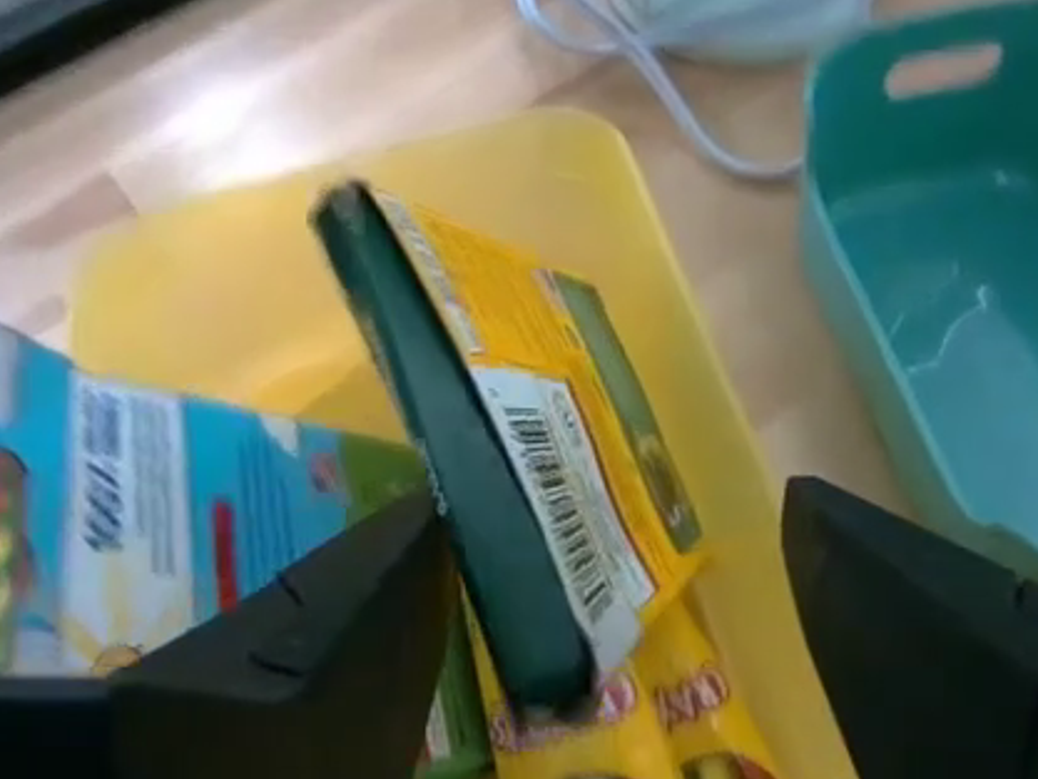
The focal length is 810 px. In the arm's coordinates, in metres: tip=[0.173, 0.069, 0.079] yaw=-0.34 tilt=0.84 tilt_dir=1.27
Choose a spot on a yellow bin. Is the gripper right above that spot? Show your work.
Yellow bin: at (210, 309)
Going straight down, the gripper lands at: (613, 634)
Error right in the picture: about -0.121 m
Error up in the picture: about 0.098 m
Picture right, in the arm's axes = (cos(yaw), sin(yaw)) = (cos(-0.34), sin(-0.34)) = (0.943, -0.333)
Picture up, in the arm's axes = (-sin(yaw), cos(yaw)) = (0.333, 0.943)
Move = error right * picture right + error up * picture up = -0.121 * (0.943, -0.333) + 0.098 * (0.333, 0.943) = (-0.081, 0.133) m
Target = tip + move = (0.173, 0.069) + (-0.081, 0.133) = (0.092, 0.202) m
Length of the move = sqrt((-0.081)^2 + 0.133^2) = 0.156 m
Lined up (within 0.02 m)? 0.156 >= 0.02, so no
